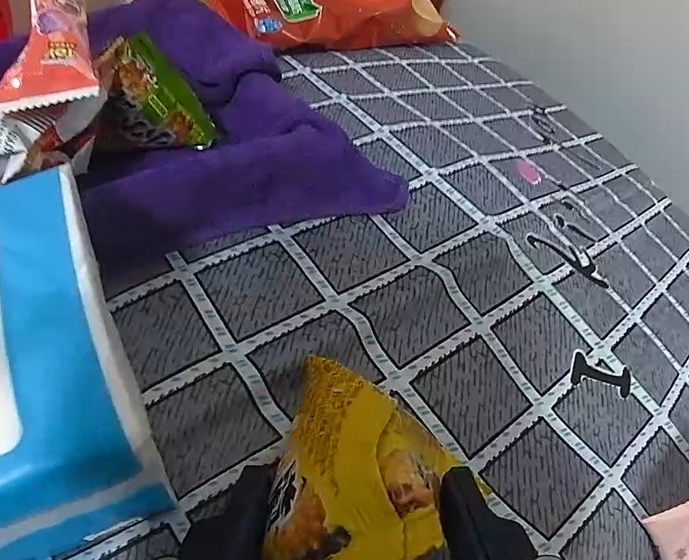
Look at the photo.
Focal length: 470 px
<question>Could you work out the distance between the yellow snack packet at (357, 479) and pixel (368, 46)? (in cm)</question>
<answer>32.9</answer>
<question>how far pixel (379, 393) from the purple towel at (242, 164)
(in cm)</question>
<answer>9.8</answer>
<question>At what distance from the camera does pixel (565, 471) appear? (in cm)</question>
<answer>14.1</answer>
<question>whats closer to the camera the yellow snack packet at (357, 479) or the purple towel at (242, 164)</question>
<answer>yellow snack packet</answer>
